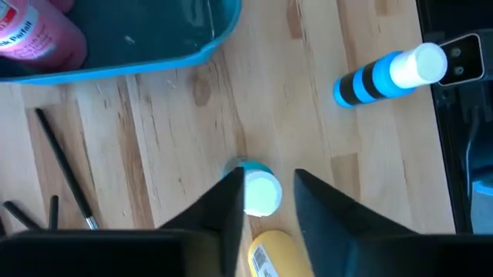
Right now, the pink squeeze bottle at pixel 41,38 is 18.0 centimetres from the gripper tips.
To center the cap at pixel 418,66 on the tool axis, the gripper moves 10.2 centimetres right and 4.6 centimetres up.
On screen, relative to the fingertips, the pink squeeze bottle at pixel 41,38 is higher.
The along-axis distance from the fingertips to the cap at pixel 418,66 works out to 7.3 centimetres.
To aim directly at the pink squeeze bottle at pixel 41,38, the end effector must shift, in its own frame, up.
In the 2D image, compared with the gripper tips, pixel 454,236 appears lower.
